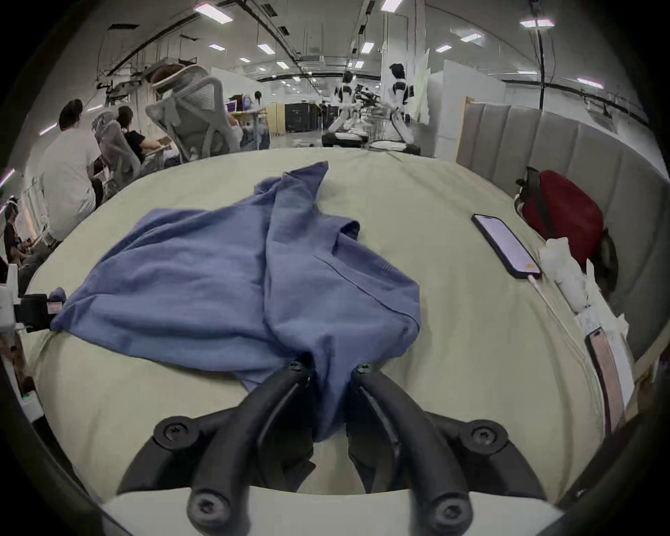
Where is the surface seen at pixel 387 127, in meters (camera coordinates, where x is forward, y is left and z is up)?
(2.684, -0.867, 2.336)

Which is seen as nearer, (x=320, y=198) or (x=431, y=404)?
(x=431, y=404)

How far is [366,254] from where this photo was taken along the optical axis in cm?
17.9

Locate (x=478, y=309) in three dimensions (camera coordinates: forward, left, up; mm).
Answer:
(162, -142, -40)

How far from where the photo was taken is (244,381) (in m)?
0.10

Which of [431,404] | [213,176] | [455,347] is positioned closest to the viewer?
[431,404]

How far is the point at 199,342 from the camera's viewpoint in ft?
0.37

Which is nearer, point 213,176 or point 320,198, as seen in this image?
point 320,198

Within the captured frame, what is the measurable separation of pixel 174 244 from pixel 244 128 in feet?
4.38

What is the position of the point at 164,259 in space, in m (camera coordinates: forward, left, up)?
(0.163, 0.184, 0.010)

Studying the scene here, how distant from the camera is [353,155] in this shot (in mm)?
649

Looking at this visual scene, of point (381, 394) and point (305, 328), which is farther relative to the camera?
point (305, 328)

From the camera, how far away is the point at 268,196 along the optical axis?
0.27 m

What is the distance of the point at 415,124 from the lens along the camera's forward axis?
2.47 metres

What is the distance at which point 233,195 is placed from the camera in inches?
13.88

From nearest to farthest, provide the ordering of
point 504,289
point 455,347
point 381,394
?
point 381,394 < point 455,347 < point 504,289

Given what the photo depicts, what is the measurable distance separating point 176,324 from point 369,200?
32.5cm

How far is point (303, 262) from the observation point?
15.9 cm

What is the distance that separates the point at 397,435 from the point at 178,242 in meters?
0.26

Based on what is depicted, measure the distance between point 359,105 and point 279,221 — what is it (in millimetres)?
3526

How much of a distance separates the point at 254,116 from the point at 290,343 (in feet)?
4.73

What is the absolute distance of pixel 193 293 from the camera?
5.42 inches

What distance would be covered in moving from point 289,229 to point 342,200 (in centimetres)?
15.7
